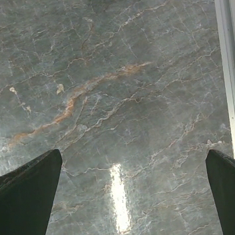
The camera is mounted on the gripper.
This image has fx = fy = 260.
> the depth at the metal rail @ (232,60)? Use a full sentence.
In this image, the depth of the metal rail @ (232,60) is roughly 11.9 inches.
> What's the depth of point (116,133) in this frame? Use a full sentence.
The distance from the camera to point (116,133) comes out to 11.2 inches.
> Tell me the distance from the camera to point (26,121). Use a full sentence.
In camera coordinates, point (26,121) has a depth of 11.0 inches.
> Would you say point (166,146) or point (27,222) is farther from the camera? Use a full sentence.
Between point (166,146) and point (27,222), the more distant from the lens is point (166,146).
